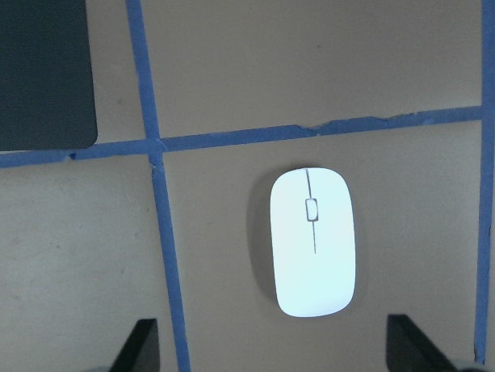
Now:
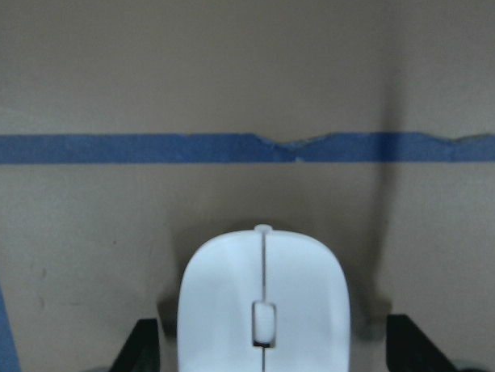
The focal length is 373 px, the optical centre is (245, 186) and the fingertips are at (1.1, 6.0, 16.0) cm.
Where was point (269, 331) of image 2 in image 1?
[315, 212]
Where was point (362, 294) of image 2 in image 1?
[354, 198]
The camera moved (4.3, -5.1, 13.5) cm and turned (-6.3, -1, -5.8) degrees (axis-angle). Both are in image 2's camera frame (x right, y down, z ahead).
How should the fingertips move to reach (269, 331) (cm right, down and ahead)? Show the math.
In image 1: (315, 212)
Lens distortion: small
Corrected for the turn = (315, 212) rotated by (6.3, 1, 5.8) degrees = (321, 178)
Shift in y = 178 − 331 = -153 px
Pixels from centre = 178 − 186 = -8 px
Depth = (focal length × move down − pixels from centre × move ahead) / shift = (373 × (-5.1) − (-8) × 13.5) / (-153) = (-1902.3 − (-108)) / (-153) = -1794.3 / (-153) = 11.7 cm
Right of the camera = (x − centre x) × depth / focal length = (269 − 245) × 11.7 / 373 = 0.8 cm
Down from the camera = (y − centre y) × depth / focal length = (331 − 186) × 11.7 / 373 = 4.5 cm
From the fingertips = (right, down, depth) − fingertips = (0.8, 4.5, 11.7) − (1.1, 6.0, 16.0) = (-0.3, -1.5, -4.3) cm
Between the fingers? no
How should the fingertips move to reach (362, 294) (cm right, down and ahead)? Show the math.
In image 1: (354, 198)
Lens distortion: small
Corrected for the turn = (354, 198) rotated by (6.3, 1, 5.8) degrees = (361, 168)
Shift in y = 168 − 294 = -126 px
Pixels from centre = 168 − 186 = -18 px
Depth = (focal length × move down − pixels from centre × move ahead) / shift = (373 × (-5.1) − (-18) × 13.5) / (-126) = (-1902.3 − (-243)) / (-126) = -1659.3 / (-126) = 13.2 cm
Right of the camera = (x − centre x) × depth / focal length = (362 − 245) × 13.2 / 373 = 4.1 cm
Down from the camera = (y − centre y) × depth / focal length = (294 − 186) × 13.2 / 373 = 3.8 cm
From the fingertips = (right, down, depth) − fingertips = (4.1, 3.8, 13.2) − (1.1, 6.0, 16.0) = (3.0, -2.2, -2.8) cm
Between the fingers? no
